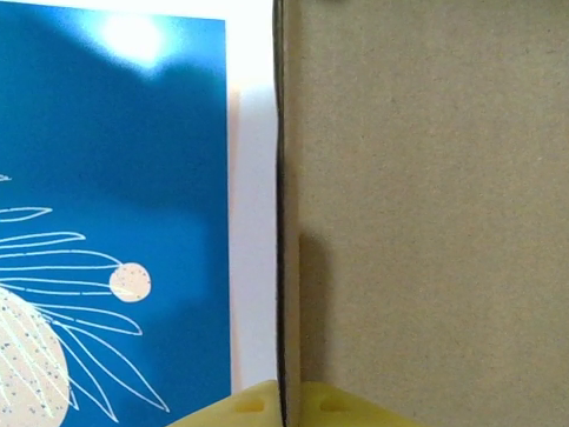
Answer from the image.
Q1. I want to know how far point <32, 78> is from the camera. I need it in meters. Tell me briefly.
A1. 0.372 m, roughly.

Q2. I want to know how far point <120, 122> is from the camera. I need it in meters. Tell me briefly.
A2. 0.393 m, roughly.

Q3. I want to know how far point <171, 139> is from the camera. I need it in meters. Tell me briefly.
A3. 0.404 m, roughly.

Q4. I want to know how far point <61, 386> is from the camera. I need it in meters. Tell me briefly.
A4. 0.402 m, roughly.

Q5. I want to know how far point <394, 305> is from the camera. I need it in meters. Tell me briefly.
A5. 0.121 m, roughly.

Q6. I want to know how far point <144, 174> is from the camera. I need it in meters. Tell me briefly.
A6. 0.402 m, roughly.

Q7. At what distance from the camera does point <216, 114> appear in meters? Tell me briefly.
A7. Point <216, 114> sits about 0.412 m away.

